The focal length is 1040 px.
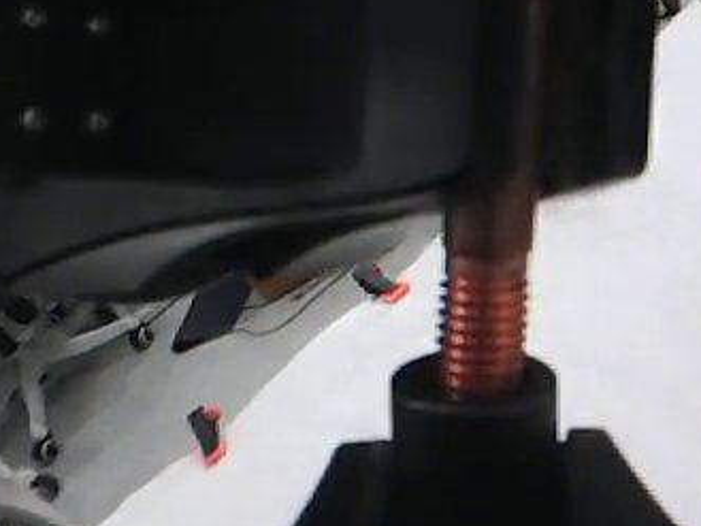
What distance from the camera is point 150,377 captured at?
3.24 metres

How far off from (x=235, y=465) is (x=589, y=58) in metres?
0.60

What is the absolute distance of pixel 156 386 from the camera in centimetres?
315.2

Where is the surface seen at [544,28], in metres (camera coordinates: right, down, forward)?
(0.018, -0.022, 0.098)

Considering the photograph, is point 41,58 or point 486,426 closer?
point 486,426

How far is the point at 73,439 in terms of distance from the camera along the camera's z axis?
10.600ft

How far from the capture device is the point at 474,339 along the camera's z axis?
103 millimetres

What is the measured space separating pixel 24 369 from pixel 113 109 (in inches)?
142.38

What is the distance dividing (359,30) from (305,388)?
0.61m

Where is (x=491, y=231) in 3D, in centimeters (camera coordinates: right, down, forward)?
(1.4, -0.3, 10.2)

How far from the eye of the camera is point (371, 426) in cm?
61.8

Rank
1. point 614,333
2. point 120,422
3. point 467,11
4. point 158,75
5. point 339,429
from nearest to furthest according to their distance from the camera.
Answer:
point 467,11 → point 158,75 → point 614,333 → point 339,429 → point 120,422

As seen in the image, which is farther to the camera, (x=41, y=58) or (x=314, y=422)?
(x=314, y=422)

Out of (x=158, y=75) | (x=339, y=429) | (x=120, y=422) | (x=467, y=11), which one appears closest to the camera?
(x=467, y=11)

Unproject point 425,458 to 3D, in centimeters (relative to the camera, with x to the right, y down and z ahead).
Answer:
(0.7, 1.9, 10.4)

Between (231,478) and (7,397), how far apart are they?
3081 millimetres

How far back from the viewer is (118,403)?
3.24 m

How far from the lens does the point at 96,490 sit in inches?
113.43

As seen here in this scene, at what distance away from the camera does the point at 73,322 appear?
3.64m

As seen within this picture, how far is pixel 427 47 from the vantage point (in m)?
0.10

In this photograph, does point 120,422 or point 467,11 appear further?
point 120,422

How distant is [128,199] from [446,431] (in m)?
0.05
